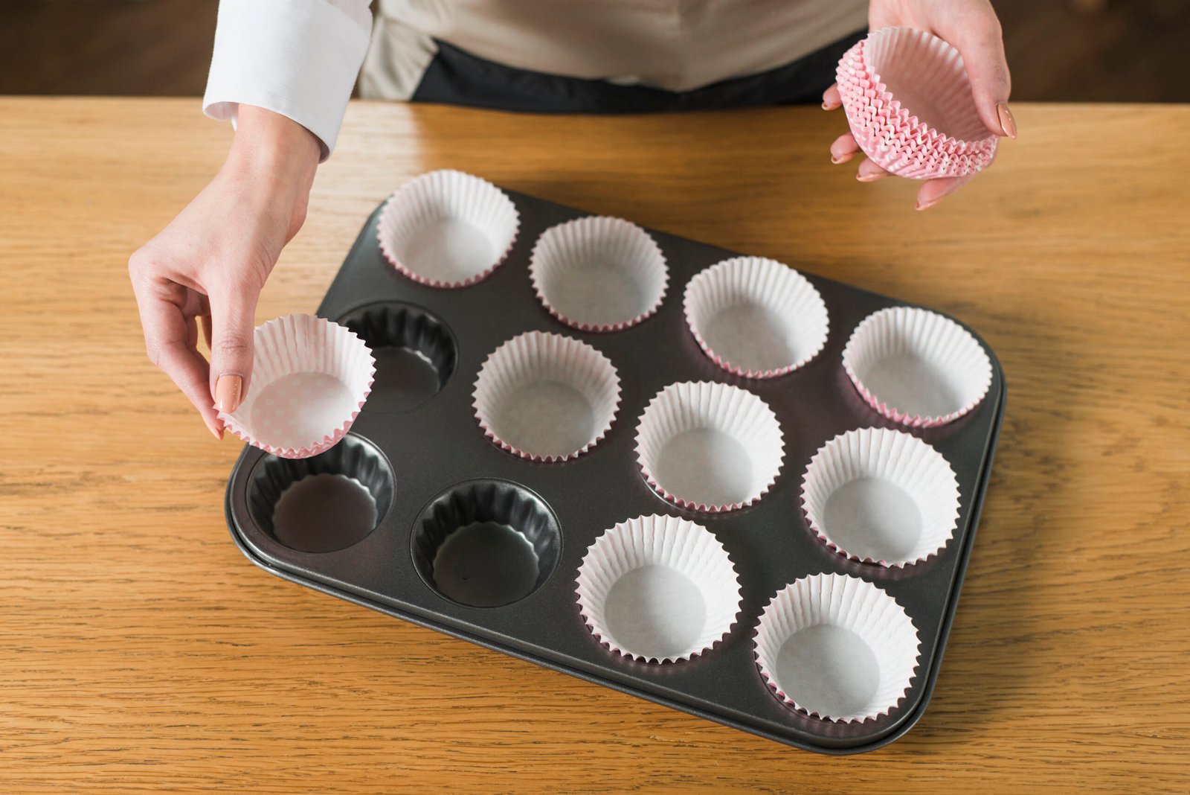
Distance (the polka dot cupcake liner at x=913, y=106, the muffin tray at x=583, y=494):
23.9 cm
the muffin tray end-to-end length:
32.3 cm
the white cupcake liner at x=837, y=647 span across:
6.9 cm
depth reading for the polka dot cupcake liner at x=913, y=106:
68.9 cm
the muffin tray observed depth:
65.0 cm
